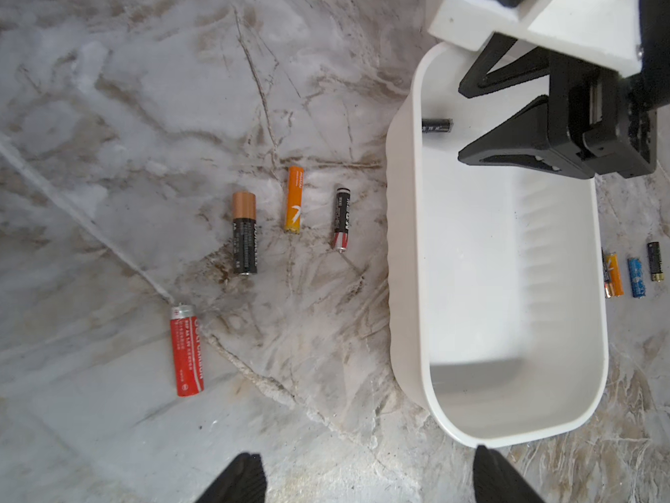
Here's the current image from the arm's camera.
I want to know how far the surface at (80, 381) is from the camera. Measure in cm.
18.8 cm
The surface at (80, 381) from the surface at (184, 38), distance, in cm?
20.1 cm
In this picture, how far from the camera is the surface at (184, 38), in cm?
23.6 cm
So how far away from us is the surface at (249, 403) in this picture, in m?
0.209 m
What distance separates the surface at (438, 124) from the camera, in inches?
10.2 in
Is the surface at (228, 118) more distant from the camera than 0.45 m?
No
